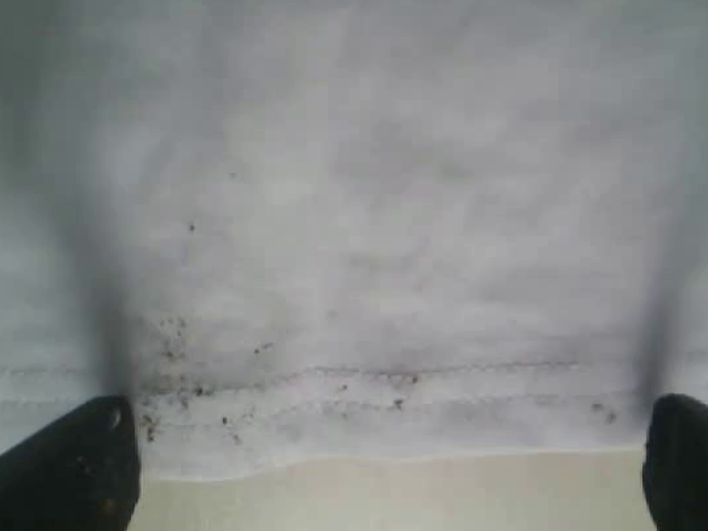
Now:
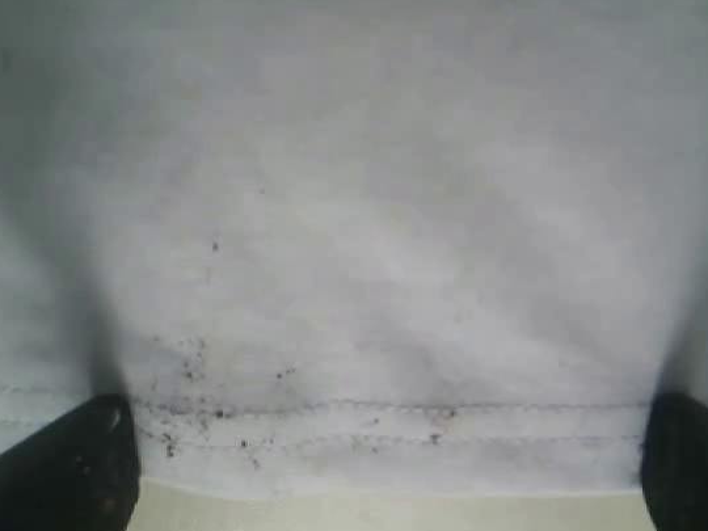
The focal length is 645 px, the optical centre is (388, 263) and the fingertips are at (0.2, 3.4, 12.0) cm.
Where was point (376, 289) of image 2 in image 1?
[347, 262]
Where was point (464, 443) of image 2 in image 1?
[426, 407]
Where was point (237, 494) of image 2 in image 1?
[218, 474]
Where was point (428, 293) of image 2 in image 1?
[398, 264]
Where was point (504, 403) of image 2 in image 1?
[463, 365]
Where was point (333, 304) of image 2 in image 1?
[305, 279]
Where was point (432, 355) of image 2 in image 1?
[401, 322]
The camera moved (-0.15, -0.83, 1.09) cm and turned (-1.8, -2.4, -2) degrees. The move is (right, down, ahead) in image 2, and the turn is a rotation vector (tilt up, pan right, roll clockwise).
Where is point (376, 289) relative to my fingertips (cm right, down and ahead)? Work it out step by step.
Same point in image 1: (347, 262)
Lens distortion: small
Without the rotation = (347, 262) rotated by (1.8, 2.4, 2) degrees = (374, 241)
Disparity in y = 241 - 289 = -48 px
Pixels from centre = 241 - 263 = -22 px
Depth = (focal length * move down - pixels from centre * move ahead) / disparity = (645 * (-0.83) - (-22) * 1.09) / (-48) = (-535.35 - (-23.98)) / (-48) = -511.37 / (-48) = 10.7 cm
Right of the camera = (x - centre x) * depth / focal length = (376 - 388) * 10.7 / 645 = -0.2 cm
Down from the camera = (y - centre y) * depth / focal length = (289 - 263) * 10.7 / 645 = 0.4 cm
From the fingertips = (right, down, depth) - fingertips = (-0.2, 0.4, 10.7) - (0.2, 3.4, 12.0) = (-0.4, -3.0, -1.3) cm
Is that point where the fingertips would close? no
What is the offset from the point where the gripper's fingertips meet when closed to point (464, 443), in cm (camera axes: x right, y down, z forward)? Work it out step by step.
Same point in image 1: (426, 407)
Lens distortion: small
Without the rotation = (426, 407) rotated by (1.8, 2.4, 2) degrees = (448, 388)
Disparity in y = 388 - 443 = -55 px
Pixels from centre = 388 - 263 = 125 px
Depth = (focal length * move down - pixels from centre * move ahead) / disparity = (645 * (-0.83) - 125 * 1.09) / (-55) = (-535.35 - 136.25) / (-55) = -671.6 / (-55) = 12.2 cm
Right of the camera = (x - centre x) * depth / focal length = (464 - 388) * 12.2 / 645 = 1.4 cm
Down from the camera = (y - centre y) * depth / focal length = (443 - 263) * 12.2 / 645 = 3.4 cm
From the fingertips = (right, down, depth) - fingertips = (1.4, 3.4, 12.2) - (0.2, 3.4, 12.0) = (1.2, 0.0, 0.2) cm
Is that point where the fingertips would close? yes
